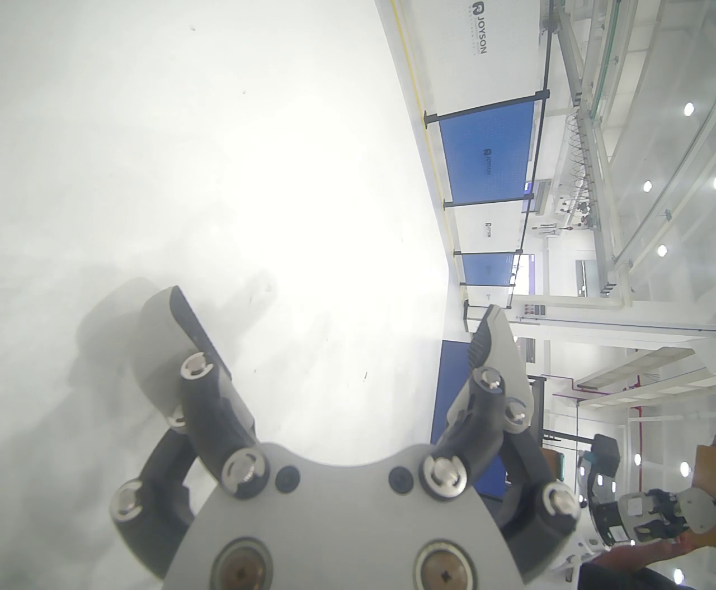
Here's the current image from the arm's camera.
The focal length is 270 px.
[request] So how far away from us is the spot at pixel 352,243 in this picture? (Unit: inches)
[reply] Depth: 10.3in.
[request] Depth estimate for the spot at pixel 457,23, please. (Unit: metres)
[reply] The spot at pixel 457,23 sits about 2.051m away.
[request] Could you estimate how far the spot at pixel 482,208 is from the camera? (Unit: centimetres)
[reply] It's about 387.1cm away.
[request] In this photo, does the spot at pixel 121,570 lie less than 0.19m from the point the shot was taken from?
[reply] yes
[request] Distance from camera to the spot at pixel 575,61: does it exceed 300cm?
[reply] yes
